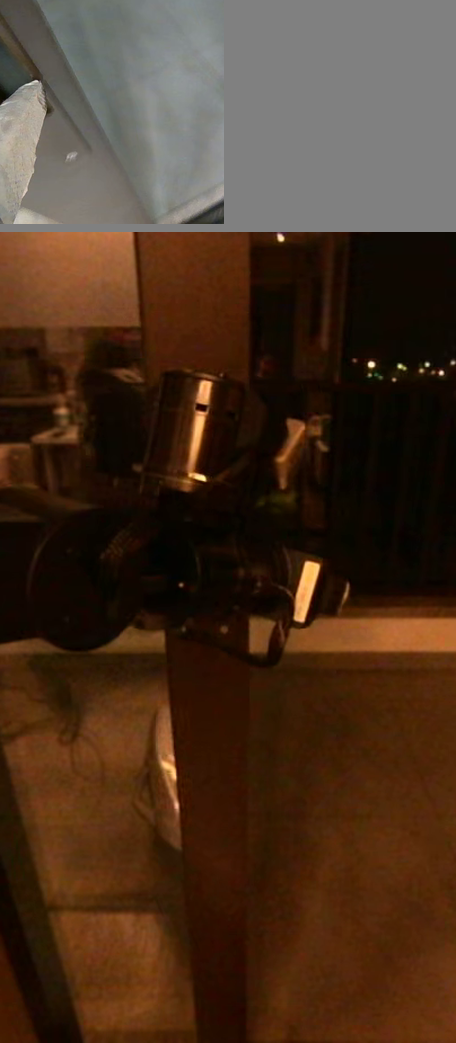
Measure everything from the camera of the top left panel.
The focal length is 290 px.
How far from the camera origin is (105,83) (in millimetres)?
1479

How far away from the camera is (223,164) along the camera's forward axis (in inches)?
47.46

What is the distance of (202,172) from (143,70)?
1.899 feet

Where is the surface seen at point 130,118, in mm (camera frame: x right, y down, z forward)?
(88, 27, 1374)

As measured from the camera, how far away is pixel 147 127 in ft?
4.393

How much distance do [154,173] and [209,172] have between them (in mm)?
231

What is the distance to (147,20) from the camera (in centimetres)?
161.6

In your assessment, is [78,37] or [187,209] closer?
[187,209]

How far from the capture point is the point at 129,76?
1.474 meters

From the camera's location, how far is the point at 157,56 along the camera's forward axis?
1.501 m

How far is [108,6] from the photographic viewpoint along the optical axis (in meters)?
1.697

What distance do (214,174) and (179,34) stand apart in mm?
757

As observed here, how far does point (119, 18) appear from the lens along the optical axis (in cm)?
164.6

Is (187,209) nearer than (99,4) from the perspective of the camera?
Yes

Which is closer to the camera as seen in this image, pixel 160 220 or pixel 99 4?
pixel 160 220

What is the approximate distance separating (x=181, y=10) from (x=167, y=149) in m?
0.817

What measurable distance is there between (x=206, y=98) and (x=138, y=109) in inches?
12.72

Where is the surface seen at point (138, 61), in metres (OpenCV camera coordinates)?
(0.136, -0.258, 1.506)

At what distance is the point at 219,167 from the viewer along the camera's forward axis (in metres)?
1.205

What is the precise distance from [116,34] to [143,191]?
0.859m

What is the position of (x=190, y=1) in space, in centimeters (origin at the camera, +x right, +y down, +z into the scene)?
(44.8, -63.3, 163.0)
